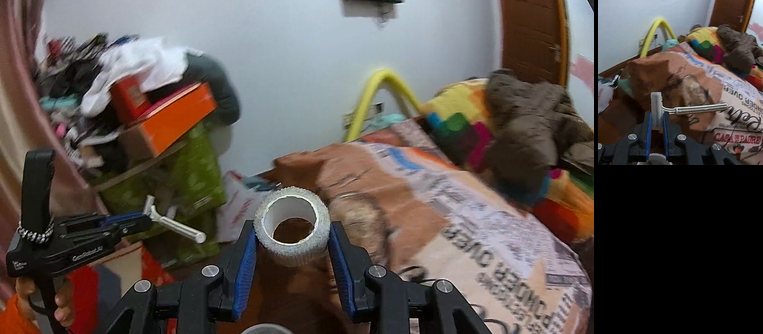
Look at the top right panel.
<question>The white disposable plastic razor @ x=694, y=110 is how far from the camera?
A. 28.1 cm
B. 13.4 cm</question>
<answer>B.</answer>
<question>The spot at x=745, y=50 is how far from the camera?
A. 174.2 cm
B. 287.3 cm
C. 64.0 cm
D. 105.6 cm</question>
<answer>C.</answer>
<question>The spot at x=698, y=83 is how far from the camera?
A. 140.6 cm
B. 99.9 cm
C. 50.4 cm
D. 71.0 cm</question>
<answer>C.</answer>
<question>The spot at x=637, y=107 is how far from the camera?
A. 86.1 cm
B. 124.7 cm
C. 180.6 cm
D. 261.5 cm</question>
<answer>A.</answer>
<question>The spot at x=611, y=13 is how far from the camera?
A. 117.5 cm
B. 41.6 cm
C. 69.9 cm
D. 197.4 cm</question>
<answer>C.</answer>
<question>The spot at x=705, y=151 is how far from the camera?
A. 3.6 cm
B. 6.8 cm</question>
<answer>B.</answer>
